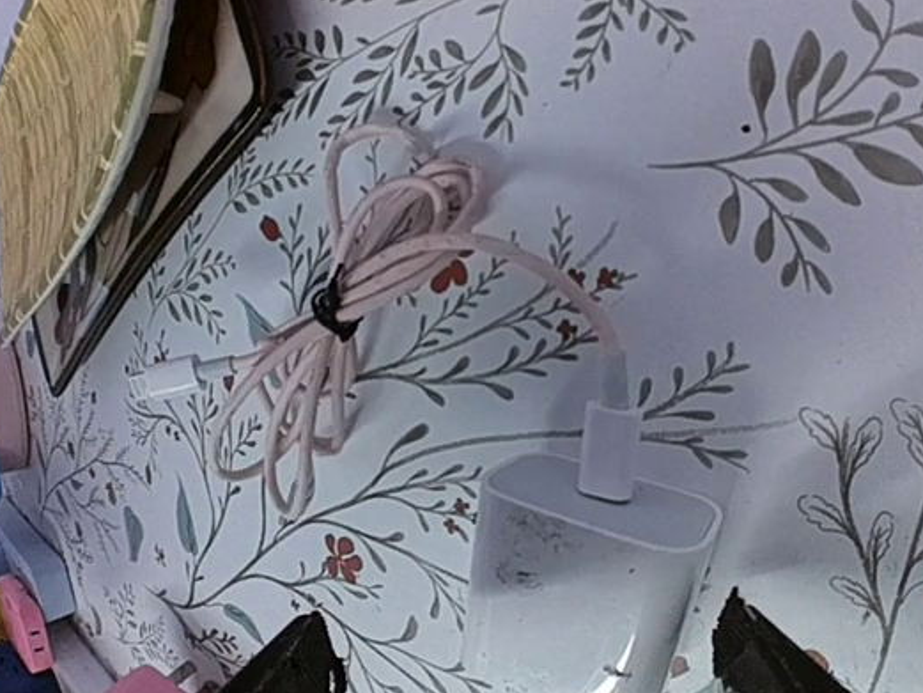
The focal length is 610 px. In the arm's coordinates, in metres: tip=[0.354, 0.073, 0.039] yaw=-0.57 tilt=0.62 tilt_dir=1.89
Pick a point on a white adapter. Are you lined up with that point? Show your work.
White adapter: pixel (587, 583)
Where the gripper would land if it went straight down: (542, 628)
Offset right in the picture ≈ 0.008 m
Offset up in the picture ≈ 0.011 m
Picture right, in the arm's axes = (cos(yaw), sin(yaw)) = (cos(-0.57), sin(-0.57)) = (0.842, -0.540)
Picture up, in the arm's axes = (-sin(yaw), cos(yaw)) = (0.540, 0.842)
Move = offset right × picture right + offset up × picture up = 0.008 × (0.842, -0.540) + 0.011 × (0.540, 0.842) = (0.013, 0.005) m
New position = tip + move = (0.354, 0.073) + (0.013, 0.005) = (0.367, 0.078) m
Length of the move = √(0.013² + 0.005²) = 0.014 m
Lined up (within 0.02 m)? 0.014 < 0.02, so yes
